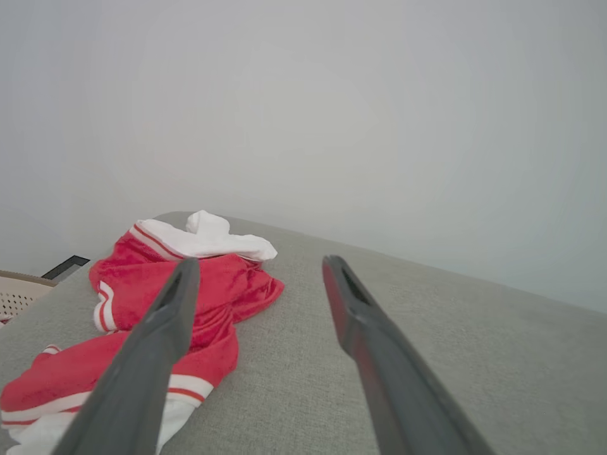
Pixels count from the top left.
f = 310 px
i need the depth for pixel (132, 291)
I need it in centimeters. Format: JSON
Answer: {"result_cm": 25.5}
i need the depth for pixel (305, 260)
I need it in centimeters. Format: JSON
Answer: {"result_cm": 43.7}
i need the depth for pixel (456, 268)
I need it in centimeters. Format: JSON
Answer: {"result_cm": 71.2}
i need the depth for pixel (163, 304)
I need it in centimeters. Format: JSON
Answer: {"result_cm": 8.0}
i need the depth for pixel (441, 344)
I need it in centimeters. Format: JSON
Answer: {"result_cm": 33.7}
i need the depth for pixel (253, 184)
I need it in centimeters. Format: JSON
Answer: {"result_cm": 65.4}
